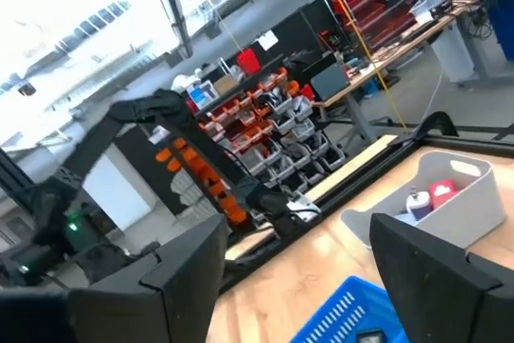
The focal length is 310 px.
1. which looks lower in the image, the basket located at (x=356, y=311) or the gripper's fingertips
The basket located at (x=356, y=311).
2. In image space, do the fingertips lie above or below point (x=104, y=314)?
Above.
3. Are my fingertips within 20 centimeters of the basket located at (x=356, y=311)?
No.
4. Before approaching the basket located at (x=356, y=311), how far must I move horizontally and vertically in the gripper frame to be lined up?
10.6 centimeters to the right and 25.7 centimeters down.
